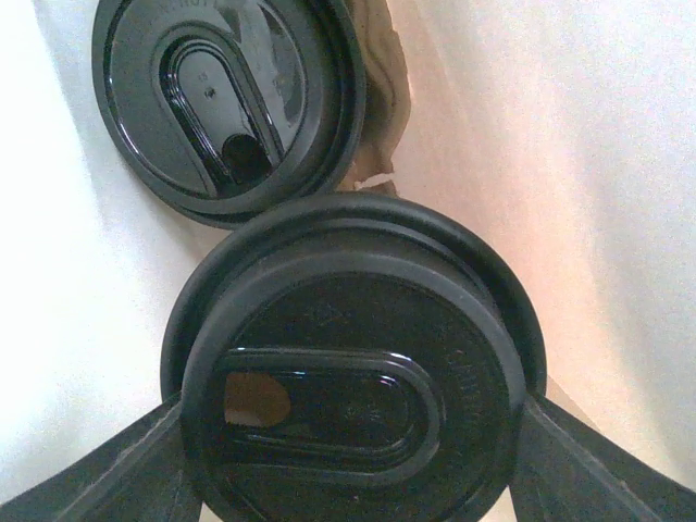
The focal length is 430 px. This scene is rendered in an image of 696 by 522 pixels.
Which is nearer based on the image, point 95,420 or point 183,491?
point 183,491

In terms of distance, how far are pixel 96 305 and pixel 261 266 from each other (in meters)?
0.141

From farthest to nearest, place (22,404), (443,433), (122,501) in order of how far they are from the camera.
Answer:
(22,404)
(443,433)
(122,501)

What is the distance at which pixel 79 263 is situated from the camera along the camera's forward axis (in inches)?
7.18

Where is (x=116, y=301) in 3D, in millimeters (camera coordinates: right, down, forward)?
(-104, 18, 194)

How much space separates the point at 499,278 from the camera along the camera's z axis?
9.5 cm

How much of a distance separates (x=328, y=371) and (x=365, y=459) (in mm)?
22

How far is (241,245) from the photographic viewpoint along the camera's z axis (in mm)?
92

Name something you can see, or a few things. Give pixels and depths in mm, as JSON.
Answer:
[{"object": "black lid", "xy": [348, 371], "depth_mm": 85}]

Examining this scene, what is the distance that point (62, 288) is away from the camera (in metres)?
0.177

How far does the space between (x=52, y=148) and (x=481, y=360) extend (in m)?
0.188

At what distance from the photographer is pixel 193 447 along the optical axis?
0.085m

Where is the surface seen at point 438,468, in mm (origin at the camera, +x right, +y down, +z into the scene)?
(20, 44, 89)

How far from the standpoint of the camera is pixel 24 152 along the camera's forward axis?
0.169 metres

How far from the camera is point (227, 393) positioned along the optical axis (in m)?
0.086

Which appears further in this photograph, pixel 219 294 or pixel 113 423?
pixel 113 423

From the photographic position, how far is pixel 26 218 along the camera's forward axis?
169mm

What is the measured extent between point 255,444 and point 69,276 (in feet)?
0.451
